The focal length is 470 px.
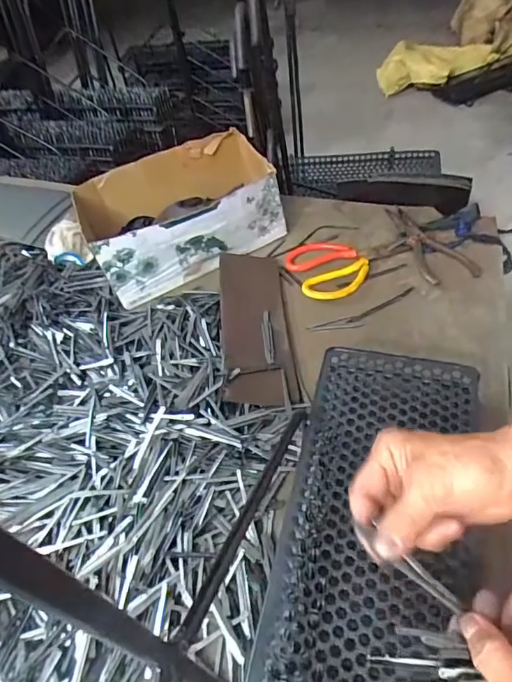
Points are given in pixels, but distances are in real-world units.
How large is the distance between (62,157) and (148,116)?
1.036ft

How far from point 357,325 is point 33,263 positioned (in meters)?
0.547

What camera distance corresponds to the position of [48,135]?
50.34 inches

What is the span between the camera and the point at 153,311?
0.678m

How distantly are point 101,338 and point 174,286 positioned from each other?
0.438 ft

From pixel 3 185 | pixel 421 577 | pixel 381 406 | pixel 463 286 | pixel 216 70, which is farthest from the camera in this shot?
pixel 216 70

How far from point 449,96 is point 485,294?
2088 millimetres

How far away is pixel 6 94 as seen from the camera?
1563 millimetres

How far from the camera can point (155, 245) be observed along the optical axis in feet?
2.158

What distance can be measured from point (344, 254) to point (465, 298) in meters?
0.180

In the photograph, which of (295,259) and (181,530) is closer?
(181,530)

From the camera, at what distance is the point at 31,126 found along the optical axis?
1.317 m

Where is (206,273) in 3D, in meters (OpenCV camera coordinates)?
(-0.076, -0.104, 0.727)

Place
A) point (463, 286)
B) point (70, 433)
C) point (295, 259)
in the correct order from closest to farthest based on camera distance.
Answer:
1. point (70, 433)
2. point (463, 286)
3. point (295, 259)

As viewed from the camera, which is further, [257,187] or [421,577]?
[257,187]

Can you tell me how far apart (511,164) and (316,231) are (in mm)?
1274

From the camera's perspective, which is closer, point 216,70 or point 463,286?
point 463,286

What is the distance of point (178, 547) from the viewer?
1.409 ft

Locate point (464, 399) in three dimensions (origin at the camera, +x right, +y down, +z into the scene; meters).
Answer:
(0.190, 0.054, 0.430)

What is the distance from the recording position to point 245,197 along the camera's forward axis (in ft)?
2.190

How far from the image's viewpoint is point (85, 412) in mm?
554

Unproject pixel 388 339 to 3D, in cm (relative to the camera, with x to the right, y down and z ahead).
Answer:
(16.1, -0.2, 57.4)

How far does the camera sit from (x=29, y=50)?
144.6 centimetres
